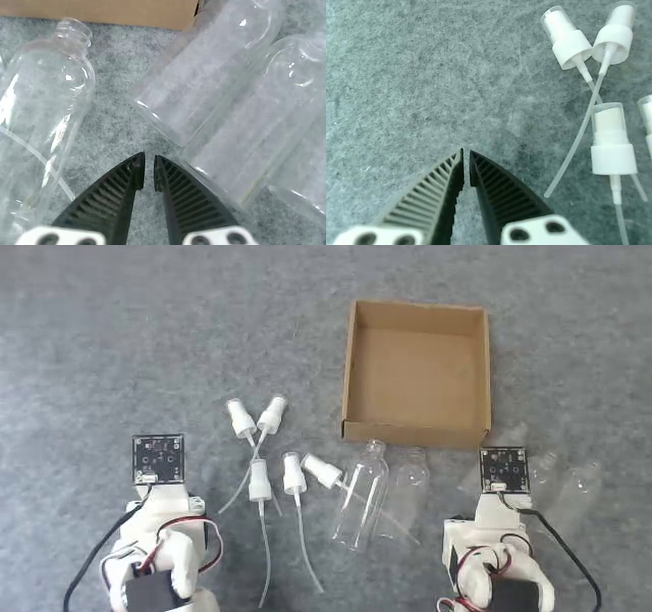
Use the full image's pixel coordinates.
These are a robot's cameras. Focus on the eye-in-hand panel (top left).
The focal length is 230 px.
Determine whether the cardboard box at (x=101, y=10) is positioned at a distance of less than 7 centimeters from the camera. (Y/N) N
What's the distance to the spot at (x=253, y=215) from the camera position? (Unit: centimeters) 14 centimeters
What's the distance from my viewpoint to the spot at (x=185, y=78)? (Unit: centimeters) 15 centimeters
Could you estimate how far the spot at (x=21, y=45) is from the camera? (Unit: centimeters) 15 centimeters
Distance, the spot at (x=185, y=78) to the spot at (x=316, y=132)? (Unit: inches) 3 inches
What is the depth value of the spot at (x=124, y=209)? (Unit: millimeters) 89 millimeters
